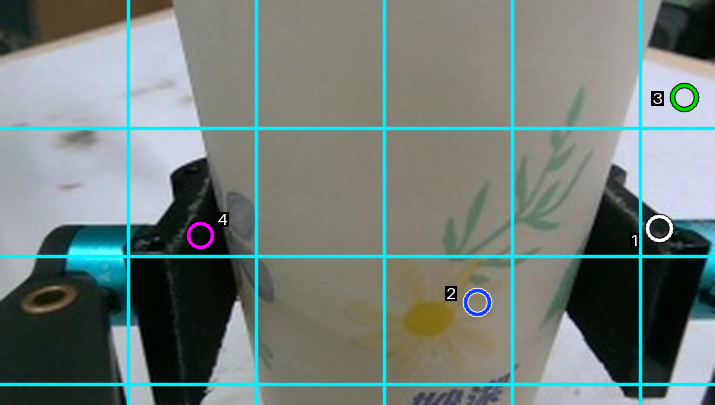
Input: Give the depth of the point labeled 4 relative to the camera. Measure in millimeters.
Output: 83
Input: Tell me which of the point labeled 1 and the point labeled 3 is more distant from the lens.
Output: point labeled 3
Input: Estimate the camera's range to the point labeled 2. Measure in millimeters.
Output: 76
